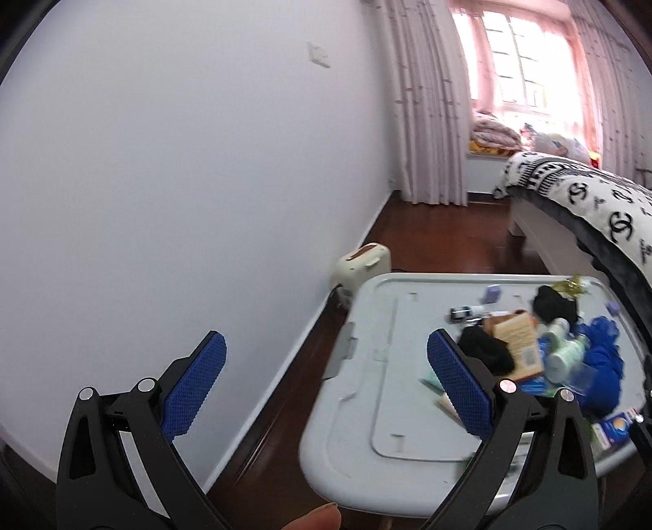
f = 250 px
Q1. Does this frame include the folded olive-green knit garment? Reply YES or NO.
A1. NO

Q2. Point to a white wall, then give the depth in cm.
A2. (162,183), 34.6 centimeters

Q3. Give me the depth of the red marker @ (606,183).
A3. no red marker visible

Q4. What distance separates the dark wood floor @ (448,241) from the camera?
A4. approximately 150.5 centimeters

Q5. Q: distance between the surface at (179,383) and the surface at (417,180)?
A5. approximately 224.1 centimeters

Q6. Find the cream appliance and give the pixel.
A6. (362,261)

